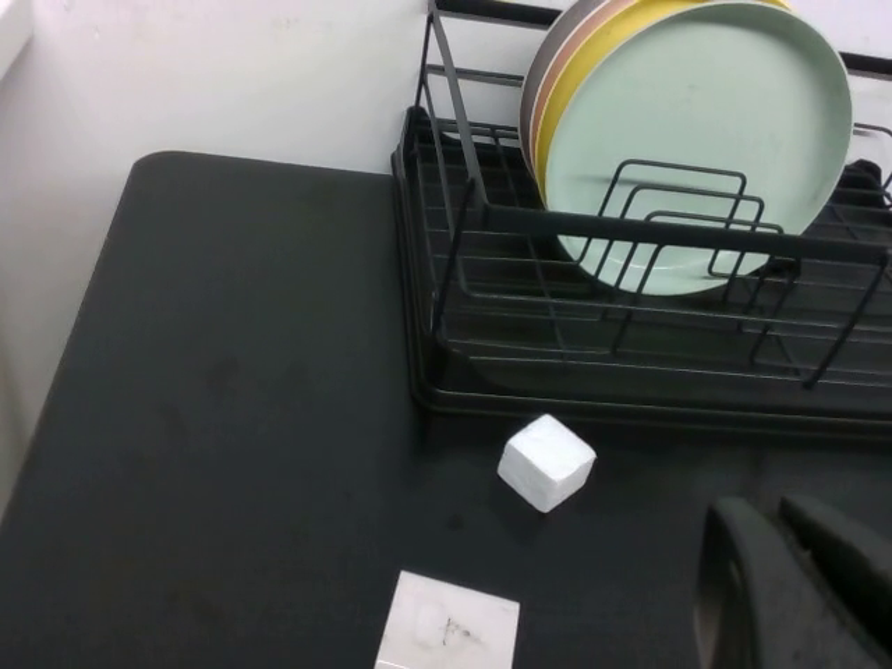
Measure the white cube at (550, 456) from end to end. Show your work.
Real span ≈ 4.4 cm
Edge pixels: (518, 494), (573, 432)
Apparent span = √((573 - 518)² + (494 - 432)²) = 83 px
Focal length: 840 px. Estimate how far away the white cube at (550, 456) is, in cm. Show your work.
Distance = focal length × real span / apparent span = 840 × 4.4 / 83 = 44.5 cm
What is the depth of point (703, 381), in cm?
52.9
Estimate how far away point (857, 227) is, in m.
0.721
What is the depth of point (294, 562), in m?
0.394
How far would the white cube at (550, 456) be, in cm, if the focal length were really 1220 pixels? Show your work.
Distance = focal length × real span / apparent span = 1220 × 4.4 / 83 = 64.7 cm
